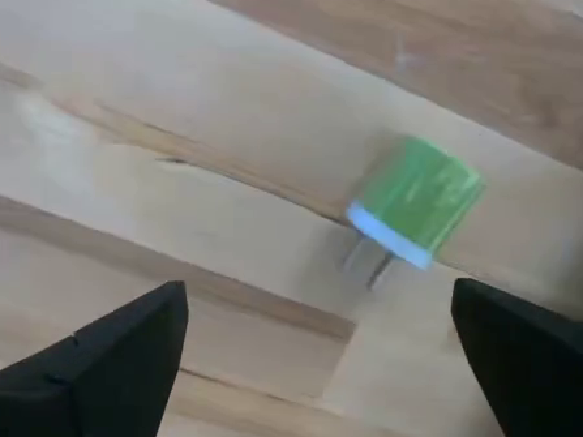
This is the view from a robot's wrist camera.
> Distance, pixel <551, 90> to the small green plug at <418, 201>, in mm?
Close to 70 millimetres.
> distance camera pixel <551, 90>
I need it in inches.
It's roughly 6.1 inches from the lens.
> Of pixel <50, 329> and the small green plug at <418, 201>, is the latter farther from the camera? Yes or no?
no
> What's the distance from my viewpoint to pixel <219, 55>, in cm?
Around 14.5 centimetres.
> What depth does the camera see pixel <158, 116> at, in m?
0.150 metres, roughly.
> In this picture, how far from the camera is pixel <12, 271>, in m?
Around 0.163 metres.
